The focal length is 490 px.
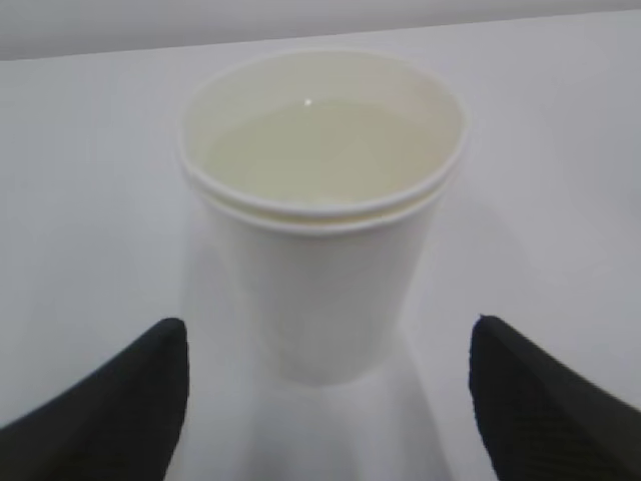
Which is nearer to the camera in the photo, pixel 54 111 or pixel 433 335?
pixel 433 335

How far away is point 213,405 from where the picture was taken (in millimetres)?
137

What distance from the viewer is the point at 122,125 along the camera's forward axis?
24.5cm

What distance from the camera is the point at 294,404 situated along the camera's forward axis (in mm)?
138

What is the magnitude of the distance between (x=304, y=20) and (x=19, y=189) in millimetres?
233

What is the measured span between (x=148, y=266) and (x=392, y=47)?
0.731 ft

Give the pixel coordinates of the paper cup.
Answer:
(323, 210)

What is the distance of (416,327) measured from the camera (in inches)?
6.16

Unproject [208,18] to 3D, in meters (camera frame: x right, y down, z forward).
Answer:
(-0.078, -0.143, 0.345)

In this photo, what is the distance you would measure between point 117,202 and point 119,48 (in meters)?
0.195

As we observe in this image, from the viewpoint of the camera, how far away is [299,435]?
0.131 meters

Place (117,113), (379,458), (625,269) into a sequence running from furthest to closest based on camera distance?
(117,113) > (625,269) > (379,458)

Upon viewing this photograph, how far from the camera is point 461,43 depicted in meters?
0.325

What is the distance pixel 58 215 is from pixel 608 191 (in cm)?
22.4

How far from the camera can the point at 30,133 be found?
239 mm

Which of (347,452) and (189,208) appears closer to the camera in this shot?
(347,452)

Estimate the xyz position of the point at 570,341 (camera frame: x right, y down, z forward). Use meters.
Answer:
(0.077, 0.036, 0.154)

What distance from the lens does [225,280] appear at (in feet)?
0.559
